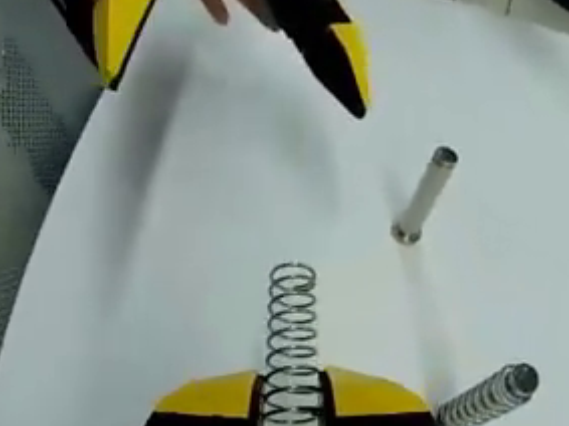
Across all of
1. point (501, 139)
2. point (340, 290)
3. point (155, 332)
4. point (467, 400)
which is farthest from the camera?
point (501, 139)

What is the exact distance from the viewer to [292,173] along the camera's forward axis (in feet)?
0.798

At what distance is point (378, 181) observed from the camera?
0.249m

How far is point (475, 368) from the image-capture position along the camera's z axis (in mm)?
174

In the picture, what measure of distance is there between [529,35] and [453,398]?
54.6 centimetres

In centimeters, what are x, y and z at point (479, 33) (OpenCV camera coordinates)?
(24.0, -21.7, 45.0)

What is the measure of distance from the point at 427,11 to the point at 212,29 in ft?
0.916

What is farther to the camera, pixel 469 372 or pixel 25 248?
pixel 25 248

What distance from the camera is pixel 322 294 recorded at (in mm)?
193

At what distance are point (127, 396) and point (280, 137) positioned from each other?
0.578 ft

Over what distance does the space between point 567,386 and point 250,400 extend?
173 millimetres

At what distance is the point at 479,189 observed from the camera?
25.6 cm

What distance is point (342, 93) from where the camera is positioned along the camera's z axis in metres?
0.198

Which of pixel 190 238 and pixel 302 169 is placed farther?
pixel 302 169

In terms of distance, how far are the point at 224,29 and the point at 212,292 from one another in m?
0.265

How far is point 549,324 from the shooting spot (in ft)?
0.634

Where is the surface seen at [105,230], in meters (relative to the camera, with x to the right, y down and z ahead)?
(-0.089, 0.009, 0.201)

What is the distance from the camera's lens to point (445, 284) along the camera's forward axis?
0.671 ft

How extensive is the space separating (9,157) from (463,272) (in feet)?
0.838

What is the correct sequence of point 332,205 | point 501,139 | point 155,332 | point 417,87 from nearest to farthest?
point 155,332 < point 332,205 < point 501,139 < point 417,87

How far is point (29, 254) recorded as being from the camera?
20.2 centimetres

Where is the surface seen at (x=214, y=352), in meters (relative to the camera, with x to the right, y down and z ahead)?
(-0.029, 0.058, 0.168)

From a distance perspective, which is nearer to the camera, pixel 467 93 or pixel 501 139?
pixel 501 139
